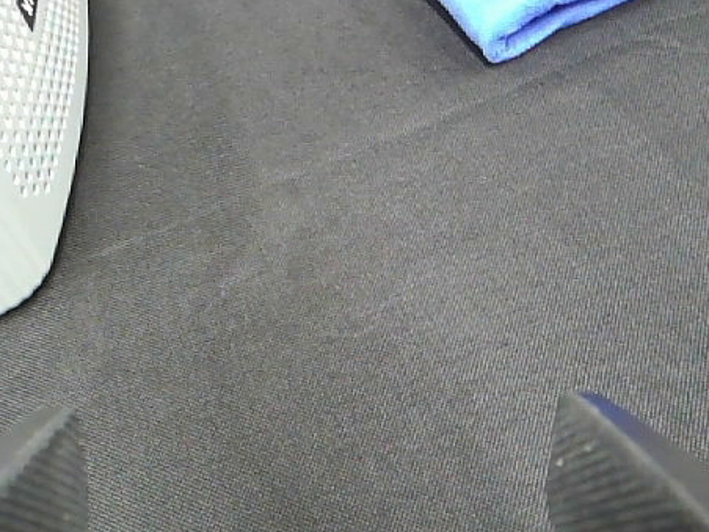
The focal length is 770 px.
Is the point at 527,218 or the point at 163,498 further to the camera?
the point at 527,218

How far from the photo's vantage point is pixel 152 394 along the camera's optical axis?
389 mm

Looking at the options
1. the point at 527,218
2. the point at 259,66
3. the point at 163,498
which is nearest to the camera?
the point at 163,498

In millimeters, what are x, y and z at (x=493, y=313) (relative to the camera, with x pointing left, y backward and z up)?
(-71, -403, -24)

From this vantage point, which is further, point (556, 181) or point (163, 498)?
point (556, 181)

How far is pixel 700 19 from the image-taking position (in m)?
0.515

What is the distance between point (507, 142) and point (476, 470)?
0.667ft

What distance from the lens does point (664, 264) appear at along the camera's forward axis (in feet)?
1.351

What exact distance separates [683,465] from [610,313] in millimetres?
314

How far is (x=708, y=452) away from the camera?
356 mm

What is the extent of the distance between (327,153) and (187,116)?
0.329ft

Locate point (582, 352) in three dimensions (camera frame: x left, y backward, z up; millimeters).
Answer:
(-111, -387, -42)

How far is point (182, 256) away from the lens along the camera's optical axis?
1.435 feet

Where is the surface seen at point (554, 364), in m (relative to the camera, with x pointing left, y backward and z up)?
(-0.097, -0.384, -0.048)

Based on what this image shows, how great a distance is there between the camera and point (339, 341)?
15.73 inches

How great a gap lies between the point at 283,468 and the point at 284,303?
0.090 m

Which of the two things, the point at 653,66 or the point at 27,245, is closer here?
the point at 27,245

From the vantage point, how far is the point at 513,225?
43.3cm

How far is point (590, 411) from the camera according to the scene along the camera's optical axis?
110 millimetres

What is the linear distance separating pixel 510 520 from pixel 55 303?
0.262 m

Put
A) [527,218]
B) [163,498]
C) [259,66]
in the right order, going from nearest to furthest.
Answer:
[163,498], [527,218], [259,66]

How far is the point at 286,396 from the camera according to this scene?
0.384 metres

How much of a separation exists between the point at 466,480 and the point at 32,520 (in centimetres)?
28.0
